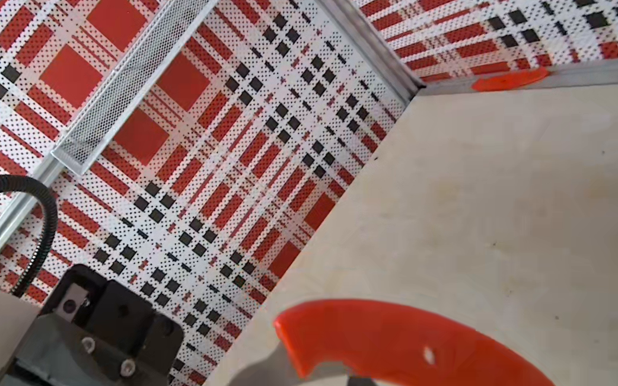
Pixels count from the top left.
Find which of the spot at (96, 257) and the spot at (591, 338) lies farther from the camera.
spot at (96, 257)
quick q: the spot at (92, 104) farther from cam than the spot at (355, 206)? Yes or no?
No.
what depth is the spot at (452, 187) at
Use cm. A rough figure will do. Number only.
58
